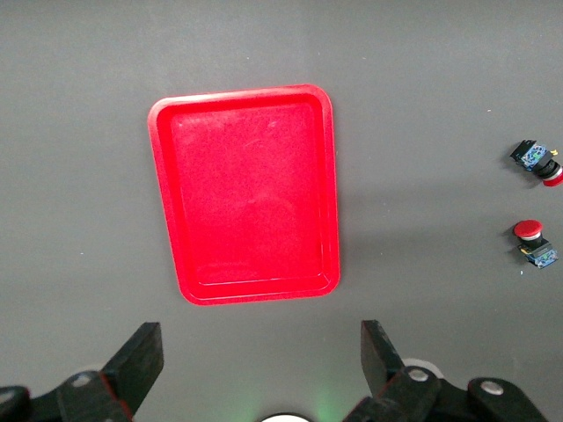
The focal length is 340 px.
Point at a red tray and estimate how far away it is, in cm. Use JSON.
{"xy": [246, 192], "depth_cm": 54.6}
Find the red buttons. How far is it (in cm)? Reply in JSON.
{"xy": [531, 242], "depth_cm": 55.0}
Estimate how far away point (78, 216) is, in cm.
55.4
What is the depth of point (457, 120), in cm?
52.0
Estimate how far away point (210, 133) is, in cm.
52.0
